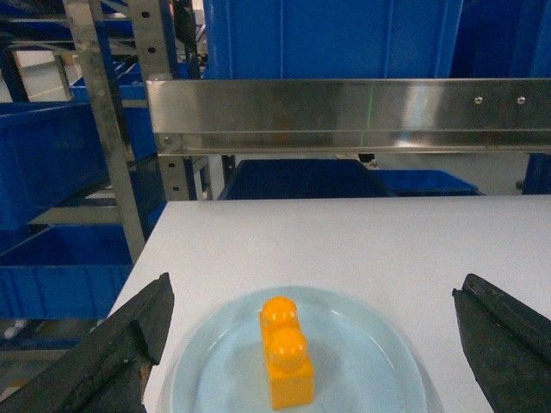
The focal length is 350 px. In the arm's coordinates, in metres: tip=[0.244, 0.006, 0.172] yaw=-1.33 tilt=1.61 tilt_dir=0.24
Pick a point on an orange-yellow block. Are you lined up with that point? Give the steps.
Orange-yellow block: at (286, 364)
Where the gripper would land if lowered straight down: below the picture
Gap right in the picture ≈ -0.008 m
Gap up in the picture ≈ 0.080 m
Picture right, in the arm's axes = (cos(yaw), sin(yaw)) = (cos(-1.33), sin(-1.33)) = (0.238, -0.971)
Picture up, in the arm's axes = (-sin(yaw), cos(yaw)) = (0.971, 0.238)
Move = gap right × picture right + gap up × picture up = -0.008 × (0.238, -0.971) + 0.080 × (0.971, 0.238) = (0.076, 0.027) m
New position = tip + move = (0.244, 0.006) + (0.076, 0.027) = (0.320, 0.033) m
Length of the move = √(0.076² + 0.027²) = 0.081 m
Lined up (within 0.02 m)? 0.081 ≥ 0.02, so no
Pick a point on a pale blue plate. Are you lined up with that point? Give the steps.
Pale blue plate: at (370, 362)
Where the gripper would land if lowered straight down: below the picture
Gap right in the picture ≈ 0.061 m
Gap up in the picture ≈ 0.114 m
Picture right, in the arm's axes = (cos(yaw), sin(yaw)) = (cos(-1.33), sin(-1.33)) = (0.238, -0.971)
Picture up, in the arm's axes = (-sin(yaw), cos(yaw)) = (0.971, 0.238)
Move = gap right × picture right + gap up × picture up = 0.061 × (0.238, -0.971) + 0.114 × (0.971, 0.238) = (0.125, -0.032) m
New position = tip + move = (0.244, 0.006) + (0.125, -0.032) = (0.369, -0.026) m
Length of the move = √(0.125² + (-0.032)²) = 0.129 m
Lined up (within 0.02 m)? 0.129 ≥ 0.02, so no
